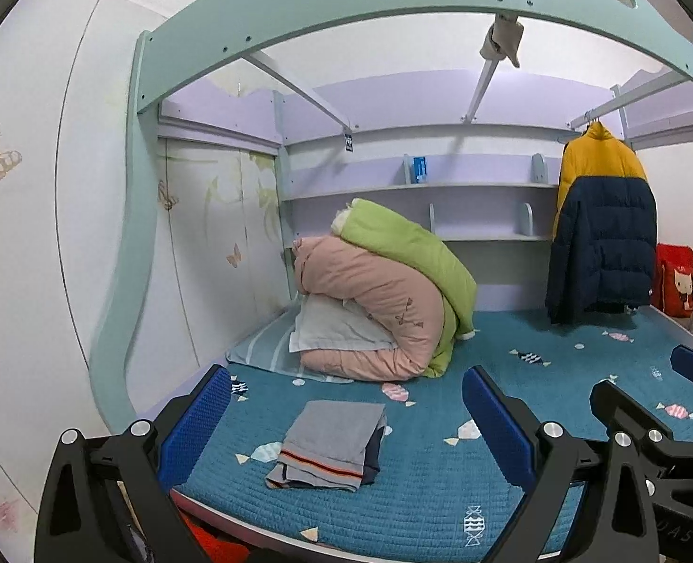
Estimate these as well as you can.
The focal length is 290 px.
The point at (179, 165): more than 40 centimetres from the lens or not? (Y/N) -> Y
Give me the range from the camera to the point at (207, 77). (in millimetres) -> 803 millimetres
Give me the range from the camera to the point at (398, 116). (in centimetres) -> 119.1 centimetres
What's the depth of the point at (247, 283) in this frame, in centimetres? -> 118.3 centimetres
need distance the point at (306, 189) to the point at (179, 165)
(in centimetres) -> 72.9 centimetres
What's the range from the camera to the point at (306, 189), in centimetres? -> 142.7 centimetres
